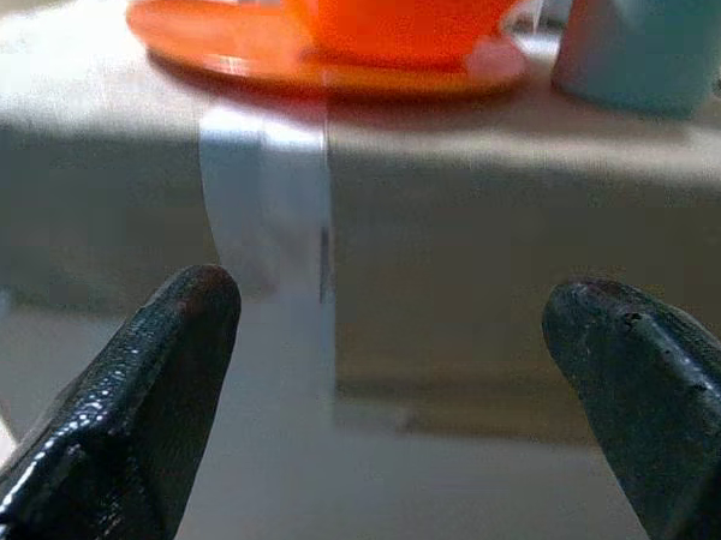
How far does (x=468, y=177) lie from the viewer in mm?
179

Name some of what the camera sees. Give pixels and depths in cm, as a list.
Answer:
- white strip [267, 183]: 18.1 cm

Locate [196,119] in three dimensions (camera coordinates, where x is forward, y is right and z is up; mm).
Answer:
(175, -60, 55)

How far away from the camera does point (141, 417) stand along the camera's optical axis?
60 mm

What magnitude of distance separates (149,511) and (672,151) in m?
0.215

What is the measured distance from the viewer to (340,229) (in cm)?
19.4

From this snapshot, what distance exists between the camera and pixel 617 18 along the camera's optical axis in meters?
0.222

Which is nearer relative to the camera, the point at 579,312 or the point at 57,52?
the point at 579,312

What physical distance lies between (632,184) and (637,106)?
0.077 m

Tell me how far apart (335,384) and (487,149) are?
14.6 cm

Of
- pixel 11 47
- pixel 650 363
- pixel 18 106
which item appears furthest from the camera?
pixel 11 47

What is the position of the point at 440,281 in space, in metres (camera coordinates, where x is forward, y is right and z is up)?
(0.208, 0.034, -0.005)

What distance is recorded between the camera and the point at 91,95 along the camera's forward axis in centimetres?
18.3

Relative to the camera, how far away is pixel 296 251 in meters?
0.202

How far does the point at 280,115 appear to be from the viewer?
0.598 ft

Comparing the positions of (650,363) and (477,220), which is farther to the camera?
(477,220)

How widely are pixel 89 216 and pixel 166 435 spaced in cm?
15.2

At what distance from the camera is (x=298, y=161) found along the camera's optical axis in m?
0.176
